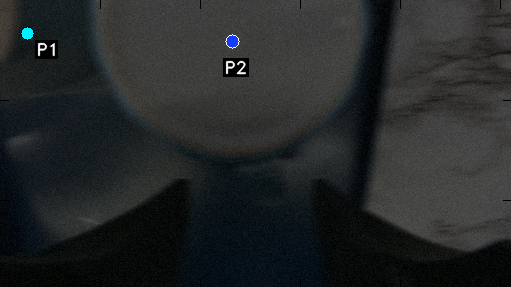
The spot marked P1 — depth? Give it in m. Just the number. 0.084
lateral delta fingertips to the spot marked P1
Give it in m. left: 0.055
